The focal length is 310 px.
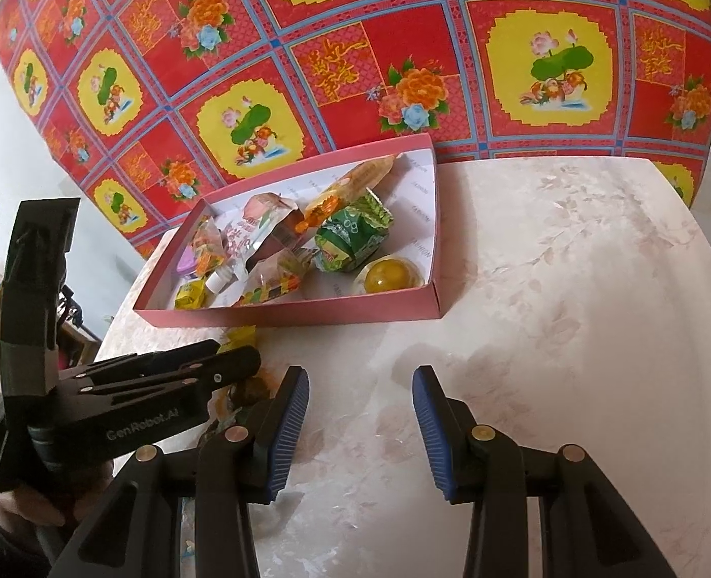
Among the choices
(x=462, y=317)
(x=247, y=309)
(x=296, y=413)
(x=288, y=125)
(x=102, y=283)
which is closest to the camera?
(x=296, y=413)

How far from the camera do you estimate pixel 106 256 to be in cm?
54.3

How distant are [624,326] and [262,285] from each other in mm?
218

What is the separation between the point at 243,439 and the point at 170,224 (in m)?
0.444

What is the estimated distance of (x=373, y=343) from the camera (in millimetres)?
178

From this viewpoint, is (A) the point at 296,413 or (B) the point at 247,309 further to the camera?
(B) the point at 247,309

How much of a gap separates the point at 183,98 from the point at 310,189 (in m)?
0.177

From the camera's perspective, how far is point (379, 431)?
0.475ft

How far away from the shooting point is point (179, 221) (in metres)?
0.403

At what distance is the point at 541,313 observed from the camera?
149 mm

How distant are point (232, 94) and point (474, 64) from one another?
220 millimetres

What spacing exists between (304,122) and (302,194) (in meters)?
0.076

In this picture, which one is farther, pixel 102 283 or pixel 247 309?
pixel 102 283

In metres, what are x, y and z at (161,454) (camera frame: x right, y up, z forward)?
(-0.053, -0.044, 0.064)

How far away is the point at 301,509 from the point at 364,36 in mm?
321

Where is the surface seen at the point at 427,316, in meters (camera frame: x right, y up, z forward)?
(0.040, -0.016, 0.171)

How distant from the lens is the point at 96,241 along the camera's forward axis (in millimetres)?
504

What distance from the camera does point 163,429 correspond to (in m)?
0.097

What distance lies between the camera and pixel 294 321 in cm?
19.7

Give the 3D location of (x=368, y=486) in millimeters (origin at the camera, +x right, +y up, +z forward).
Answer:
(6, -95, 128)

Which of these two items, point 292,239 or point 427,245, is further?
point 292,239

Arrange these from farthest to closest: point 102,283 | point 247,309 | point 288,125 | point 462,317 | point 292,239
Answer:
point 102,283 → point 288,125 → point 292,239 → point 247,309 → point 462,317

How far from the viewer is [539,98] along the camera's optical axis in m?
0.194
